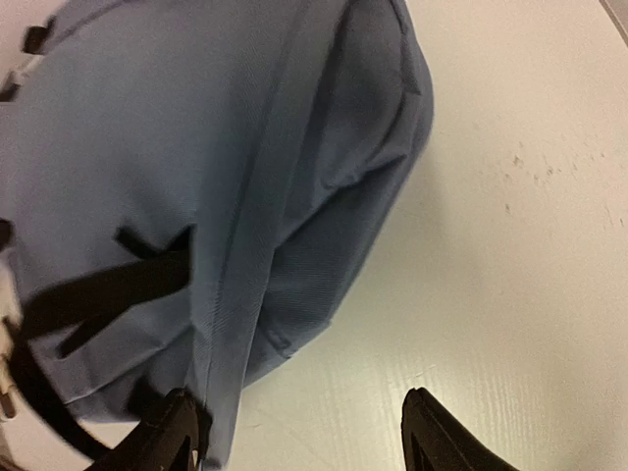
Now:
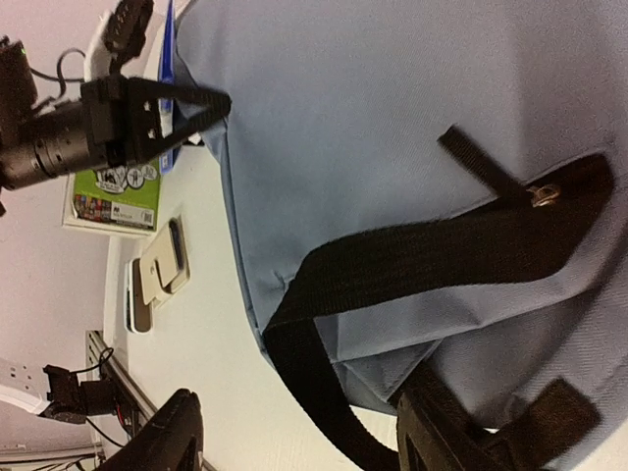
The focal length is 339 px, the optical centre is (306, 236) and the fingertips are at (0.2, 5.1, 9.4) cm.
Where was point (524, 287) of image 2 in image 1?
[173, 308]
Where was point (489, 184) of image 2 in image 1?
[141, 257]
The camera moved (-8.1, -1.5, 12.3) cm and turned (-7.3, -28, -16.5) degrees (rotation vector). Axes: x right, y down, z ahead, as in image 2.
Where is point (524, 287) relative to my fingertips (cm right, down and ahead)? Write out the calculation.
Same point in image 1: (173, 308)
Lens distortion: too large to triangulate
Depth by eye ≈ 11.4 cm
Right of the camera ≈ 8.6 cm
Down from the camera ≈ 2.0 cm
From the fingertips = (right, down, depth) − fingertips = (8.6, 2.0, 11.4) − (0.2, 5.1, 9.4) = (8.4, -3.1, 2.0) cm
Between the fingers? no
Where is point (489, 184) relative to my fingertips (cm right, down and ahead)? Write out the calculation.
Same point in image 1: (141, 257)
Lens distortion: too large to triangulate
Depth by eye ≈ 13.0 cm
Right of the camera ≈ 7.8 cm
Down from the camera ≈ -2.2 cm
From the fingertips = (right, down, depth) − fingertips = (7.8, -2.2, 13.0) − (0.2, 5.1, 9.4) = (7.6, -7.3, 3.6) cm
Between the fingers? no
